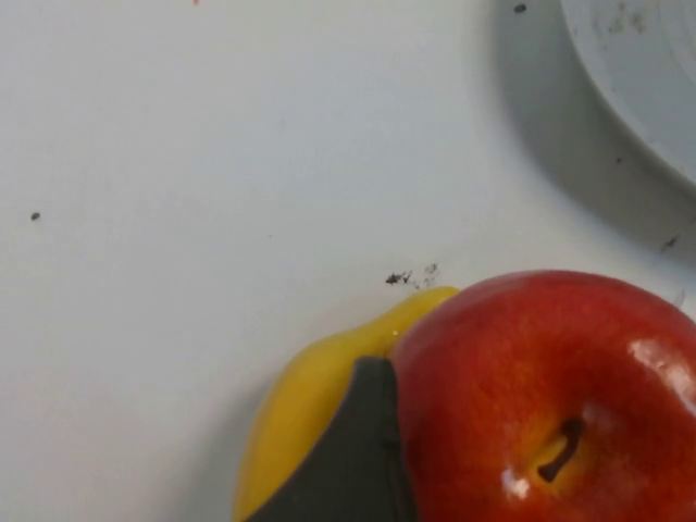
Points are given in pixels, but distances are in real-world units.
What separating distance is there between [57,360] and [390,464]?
0.511 feet

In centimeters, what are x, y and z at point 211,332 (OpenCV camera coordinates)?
(-4.2, 2.0, 20.7)

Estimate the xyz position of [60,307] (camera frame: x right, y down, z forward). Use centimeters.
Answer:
(-9.3, 1.2, 21.7)

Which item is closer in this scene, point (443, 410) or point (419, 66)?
point (443, 410)

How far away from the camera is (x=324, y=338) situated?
0.653ft

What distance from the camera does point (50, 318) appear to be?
0.711ft

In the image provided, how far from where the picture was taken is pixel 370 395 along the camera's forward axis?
95 mm

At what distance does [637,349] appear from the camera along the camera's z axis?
0.113m

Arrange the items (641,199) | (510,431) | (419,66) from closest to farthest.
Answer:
1. (510,431)
2. (641,199)
3. (419,66)

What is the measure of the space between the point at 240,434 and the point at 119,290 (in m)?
0.063

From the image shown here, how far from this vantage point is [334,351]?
0.171 m

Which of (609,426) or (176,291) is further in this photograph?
(176,291)

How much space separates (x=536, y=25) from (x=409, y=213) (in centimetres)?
7.6

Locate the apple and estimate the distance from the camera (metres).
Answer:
(544, 402), 0.113 metres

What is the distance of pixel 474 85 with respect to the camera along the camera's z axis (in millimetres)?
215

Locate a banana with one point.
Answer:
[310, 402]

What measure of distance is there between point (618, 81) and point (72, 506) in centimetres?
21.2

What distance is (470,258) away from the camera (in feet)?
0.656

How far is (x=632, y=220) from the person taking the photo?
0.195 metres
